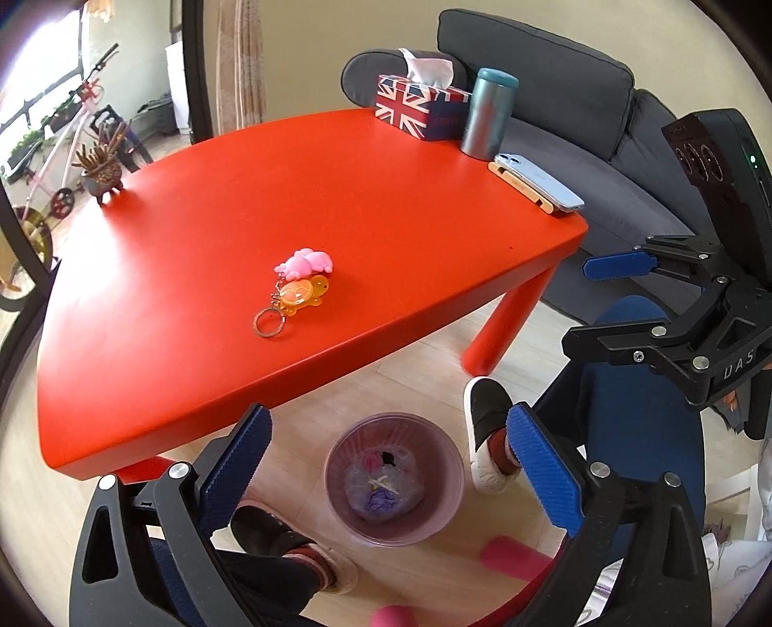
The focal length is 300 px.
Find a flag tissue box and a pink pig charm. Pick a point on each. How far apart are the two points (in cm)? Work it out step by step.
Flag tissue box: pixel (433, 114), depth ≈ 39.2 cm
Pink pig charm: pixel (307, 262), depth ≈ 22.0 cm
Difference across the image ≈ 32.8 cm
Depth difference = 39.2 − 22.0 = 17.2 cm
Distance = √(difference across the image² + depth difference²) = √(32.8² + 17.2²) = 37.0 cm
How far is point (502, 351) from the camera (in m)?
0.64
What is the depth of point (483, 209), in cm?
32.4
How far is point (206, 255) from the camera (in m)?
0.24
